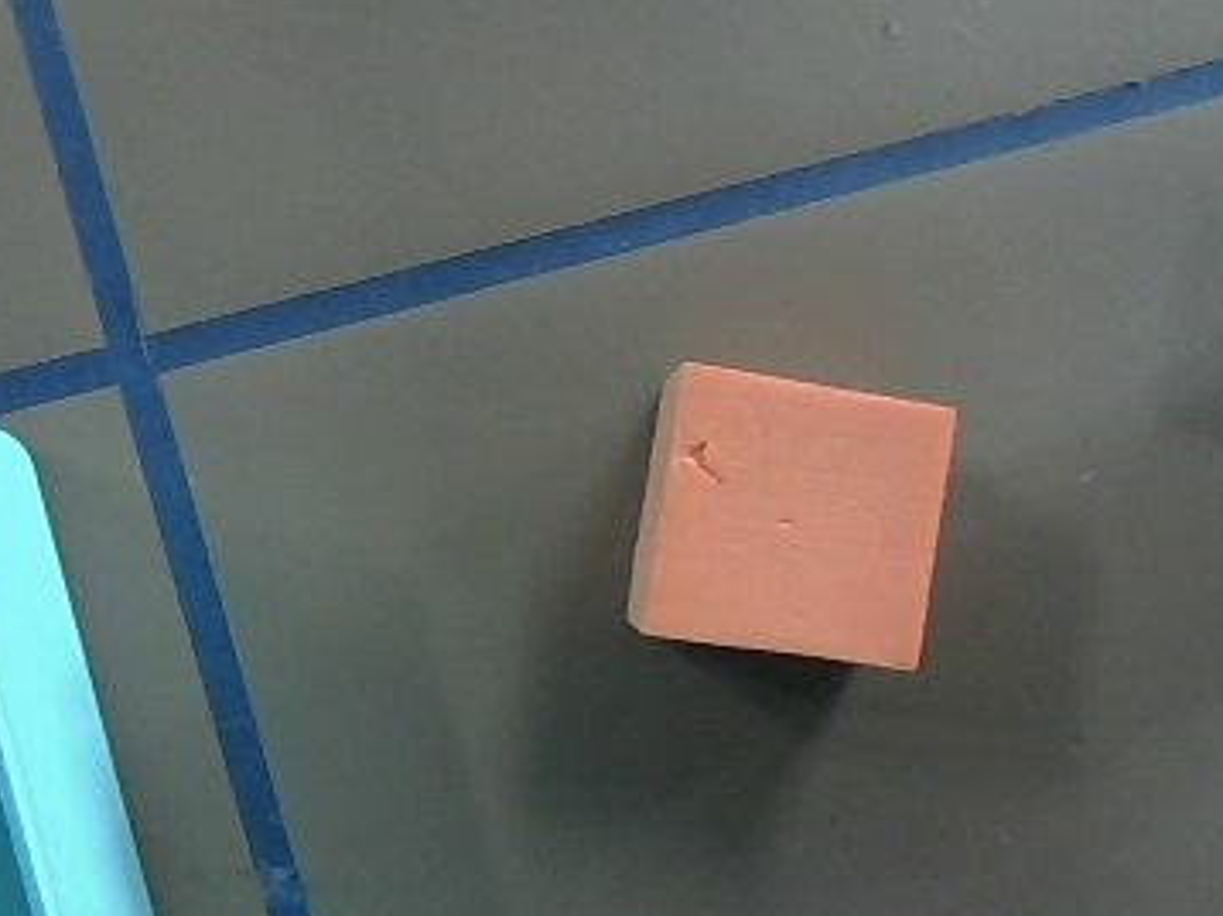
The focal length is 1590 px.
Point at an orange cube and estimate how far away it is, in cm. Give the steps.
Pixel: (790, 500)
Edges: (648, 495), (935, 538)
Size in the image = √((935 − 648)² + (538 − 495)²) = 290 px
Real size ≈ 6.4 cm
Distance = focal length × real size ÷ size in the image = 1590 × 6.4 ÷ 290 = 35.1 cm
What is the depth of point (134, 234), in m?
0.391
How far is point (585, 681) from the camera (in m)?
0.403
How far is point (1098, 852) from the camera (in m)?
0.418
